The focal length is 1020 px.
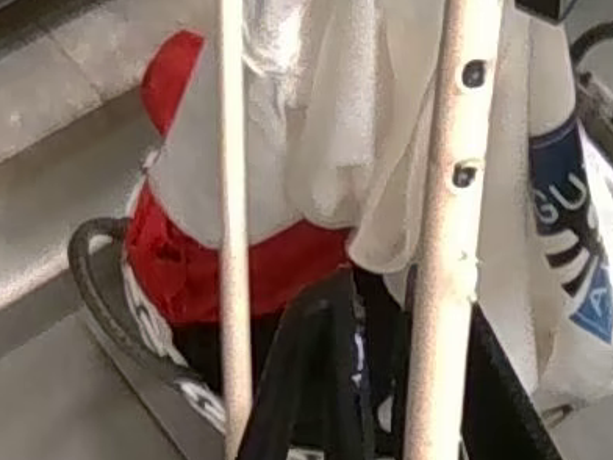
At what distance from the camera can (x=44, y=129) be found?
2.720 ft

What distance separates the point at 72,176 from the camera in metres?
0.900

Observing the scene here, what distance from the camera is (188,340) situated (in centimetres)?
69.3

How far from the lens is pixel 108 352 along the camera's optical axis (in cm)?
102.4

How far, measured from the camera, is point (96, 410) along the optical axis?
990 millimetres

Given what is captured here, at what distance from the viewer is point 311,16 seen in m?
0.413

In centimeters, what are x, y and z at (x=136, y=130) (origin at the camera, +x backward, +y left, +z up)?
(-91.2, 15.1, 8.6)

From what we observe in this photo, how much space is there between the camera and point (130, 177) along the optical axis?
0.964 metres

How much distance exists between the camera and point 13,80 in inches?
33.49

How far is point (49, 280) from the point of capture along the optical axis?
3.267 ft

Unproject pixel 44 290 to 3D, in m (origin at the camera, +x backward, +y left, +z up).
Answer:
(-0.997, 0.258, -0.060)

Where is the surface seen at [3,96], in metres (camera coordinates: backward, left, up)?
(-0.842, 0.248, 0.108)

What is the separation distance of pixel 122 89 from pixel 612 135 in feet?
1.275
